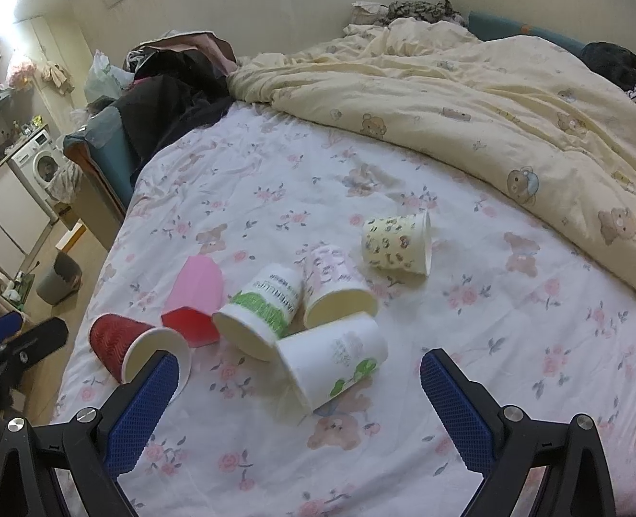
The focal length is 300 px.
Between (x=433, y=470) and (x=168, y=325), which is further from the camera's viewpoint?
(x=168, y=325)

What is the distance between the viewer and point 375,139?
52.2 cm

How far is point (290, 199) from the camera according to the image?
0.461 m

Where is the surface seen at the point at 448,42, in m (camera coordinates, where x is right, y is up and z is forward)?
(0.531, 0.854, 0.850)

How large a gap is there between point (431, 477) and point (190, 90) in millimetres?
1271

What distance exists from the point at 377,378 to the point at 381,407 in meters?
0.029

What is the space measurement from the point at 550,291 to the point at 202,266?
403 millimetres

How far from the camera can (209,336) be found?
298mm

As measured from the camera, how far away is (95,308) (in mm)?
342

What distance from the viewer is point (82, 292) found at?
3.785 feet

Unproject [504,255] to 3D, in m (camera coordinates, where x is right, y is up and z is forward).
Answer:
(0.222, 0.006, 0.299)

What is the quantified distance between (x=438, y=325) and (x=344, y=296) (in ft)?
0.354

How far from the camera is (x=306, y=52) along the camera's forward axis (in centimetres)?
108.3

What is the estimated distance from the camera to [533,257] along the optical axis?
11.21 inches

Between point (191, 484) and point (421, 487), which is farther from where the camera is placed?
point (191, 484)

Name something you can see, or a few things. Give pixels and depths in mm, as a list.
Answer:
- red cup [129, 347]: 219 mm
- cream quilt [479, 93]: 473 mm

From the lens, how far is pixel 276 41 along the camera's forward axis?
1262 mm
